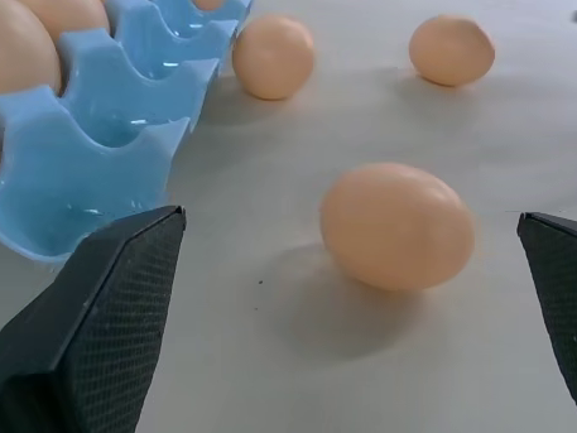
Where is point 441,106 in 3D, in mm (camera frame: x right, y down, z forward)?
(84, -60, 268)

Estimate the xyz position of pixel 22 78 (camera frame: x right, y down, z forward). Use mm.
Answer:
(-85, -44, 164)

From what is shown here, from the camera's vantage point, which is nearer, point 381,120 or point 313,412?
point 313,412

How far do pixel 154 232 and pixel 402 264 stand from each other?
0.085 metres

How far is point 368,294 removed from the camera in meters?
0.157

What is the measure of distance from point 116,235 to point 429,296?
0.362ft

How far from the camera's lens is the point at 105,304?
67 millimetres

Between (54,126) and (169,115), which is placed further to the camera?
(169,115)

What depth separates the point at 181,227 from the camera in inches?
3.92

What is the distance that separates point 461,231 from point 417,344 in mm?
36

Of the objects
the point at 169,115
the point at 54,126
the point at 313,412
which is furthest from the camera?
the point at 169,115

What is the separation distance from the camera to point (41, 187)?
0.484 ft

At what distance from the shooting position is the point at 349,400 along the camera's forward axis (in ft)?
0.425

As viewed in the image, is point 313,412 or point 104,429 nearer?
point 104,429

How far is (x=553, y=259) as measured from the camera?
0.288 ft

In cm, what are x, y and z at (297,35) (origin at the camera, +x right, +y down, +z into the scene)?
(0.4, -8.5, 23.3)

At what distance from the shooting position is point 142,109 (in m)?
0.186

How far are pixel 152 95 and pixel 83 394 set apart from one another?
145 mm

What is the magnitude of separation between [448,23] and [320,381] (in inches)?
8.70

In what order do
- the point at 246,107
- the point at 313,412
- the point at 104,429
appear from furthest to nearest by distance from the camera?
the point at 246,107, the point at 313,412, the point at 104,429

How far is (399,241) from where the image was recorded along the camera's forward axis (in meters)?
0.147

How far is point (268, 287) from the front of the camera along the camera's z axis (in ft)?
0.511

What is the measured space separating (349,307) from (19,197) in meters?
0.099
